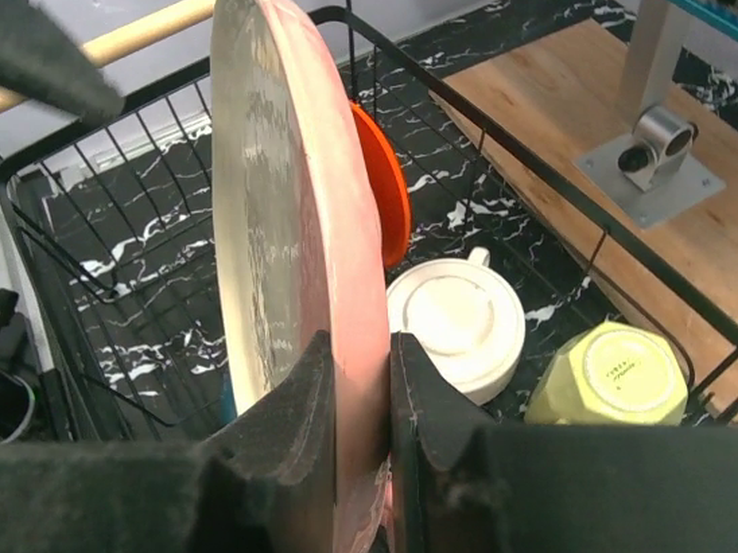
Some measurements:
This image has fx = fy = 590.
How far does the spot at pixel x=573, y=123 sit from the spot at pixel x=686, y=267?
a: 101 mm
b: 188 mm
Answer: b
Using depth, how far is the spot at pixel x=525, y=69 from the spot at pixel x=57, y=174?
a: 1142 mm
b: 5468 mm
c: 2498 mm
d: 522 mm
Answer: d
Tell me: the spot at pixel x=323, y=354 or the spot at pixel x=525, y=69, which is nearer the camera?
a: the spot at pixel x=525, y=69
b: the spot at pixel x=323, y=354
Answer: b
What's the spatial distance between the spot at pixel x=128, y=151 and the spot at pixel x=74, y=187?
a: 102 mm
b: 67 mm
c: 154 mm
d: 233 mm
Answer: b
